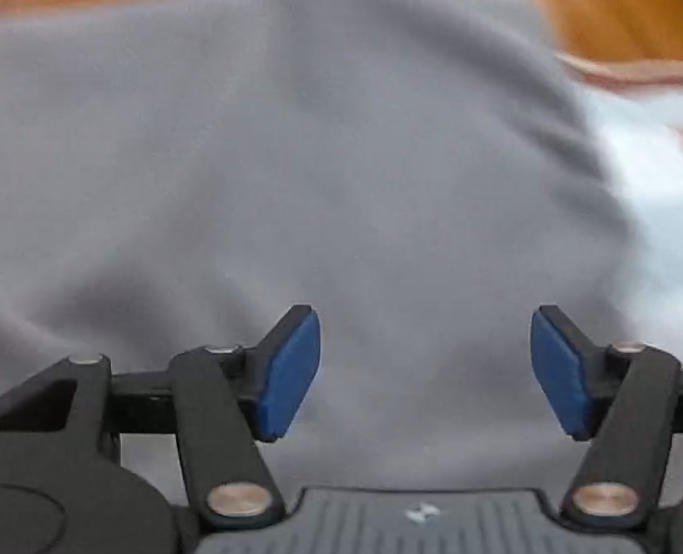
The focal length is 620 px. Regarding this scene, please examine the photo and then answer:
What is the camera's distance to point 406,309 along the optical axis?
0.849 feet

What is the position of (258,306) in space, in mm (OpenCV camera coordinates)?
(-33, 12, 243)

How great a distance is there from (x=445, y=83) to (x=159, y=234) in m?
0.155

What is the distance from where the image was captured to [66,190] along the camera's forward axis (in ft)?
0.774

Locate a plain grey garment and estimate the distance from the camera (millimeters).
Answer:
[212,178], 258 millimeters

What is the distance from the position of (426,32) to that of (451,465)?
8.04 inches

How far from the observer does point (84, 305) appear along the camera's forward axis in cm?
22.2

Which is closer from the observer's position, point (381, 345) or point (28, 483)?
point (28, 483)

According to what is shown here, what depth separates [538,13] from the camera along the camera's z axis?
309 mm

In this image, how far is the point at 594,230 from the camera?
0.290m

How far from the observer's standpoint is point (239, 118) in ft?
0.889

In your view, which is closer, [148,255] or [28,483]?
[28,483]

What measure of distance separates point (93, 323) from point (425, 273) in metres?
0.138

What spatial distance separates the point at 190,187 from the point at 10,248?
0.264 ft

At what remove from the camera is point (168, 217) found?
245 millimetres

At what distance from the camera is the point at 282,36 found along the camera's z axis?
29.1cm

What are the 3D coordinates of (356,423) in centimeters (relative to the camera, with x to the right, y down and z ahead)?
(0.5, 5.7, 23.8)
